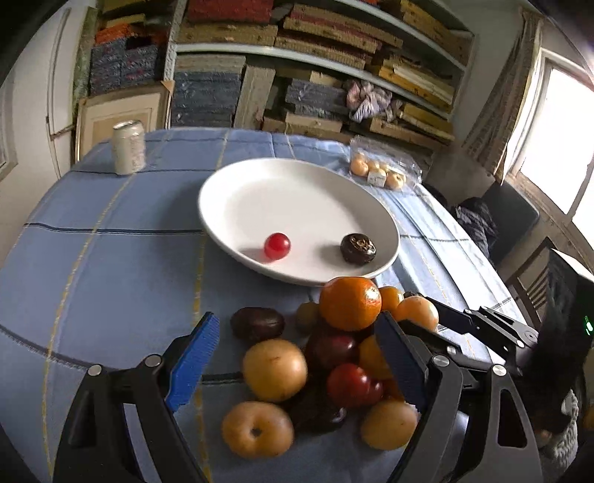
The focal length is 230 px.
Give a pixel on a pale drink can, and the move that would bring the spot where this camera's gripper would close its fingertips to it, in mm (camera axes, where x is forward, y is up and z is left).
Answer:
(128,147), offset (134, 206, 275)

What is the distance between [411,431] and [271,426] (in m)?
0.105

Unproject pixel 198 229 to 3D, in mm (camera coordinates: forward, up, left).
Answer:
(248, 27, 117)

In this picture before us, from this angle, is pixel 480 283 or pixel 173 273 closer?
pixel 173 273

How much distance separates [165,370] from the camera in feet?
0.216

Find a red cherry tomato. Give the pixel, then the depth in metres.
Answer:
(277, 245), 0.218 metres

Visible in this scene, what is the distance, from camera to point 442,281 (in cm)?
28.9

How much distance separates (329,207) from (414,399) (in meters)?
0.300

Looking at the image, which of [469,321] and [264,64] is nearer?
[469,321]

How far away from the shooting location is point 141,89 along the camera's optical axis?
759mm

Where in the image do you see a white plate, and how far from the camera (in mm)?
(223, 178), 285 mm

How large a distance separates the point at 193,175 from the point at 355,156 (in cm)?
34.7

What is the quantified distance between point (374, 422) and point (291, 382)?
7.0 centimetres

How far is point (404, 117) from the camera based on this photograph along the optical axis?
112.0cm

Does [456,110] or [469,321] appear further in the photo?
[456,110]

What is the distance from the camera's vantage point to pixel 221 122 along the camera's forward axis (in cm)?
111.3

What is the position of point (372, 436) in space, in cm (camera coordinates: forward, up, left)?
(11.7, -13.0, -5.2)

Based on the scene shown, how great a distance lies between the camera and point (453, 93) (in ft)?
3.454

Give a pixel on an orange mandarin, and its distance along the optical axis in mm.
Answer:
(350,303), 151 mm

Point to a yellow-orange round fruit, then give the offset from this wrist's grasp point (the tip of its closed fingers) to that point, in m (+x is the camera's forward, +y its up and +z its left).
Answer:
[416, 312], offset (0.028, -0.012, -0.093)

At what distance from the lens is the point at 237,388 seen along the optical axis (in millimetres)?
143

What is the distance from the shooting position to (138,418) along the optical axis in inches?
3.97

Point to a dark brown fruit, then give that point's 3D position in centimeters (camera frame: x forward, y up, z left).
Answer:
(358, 248), at (24.2, 0.4, -6.6)
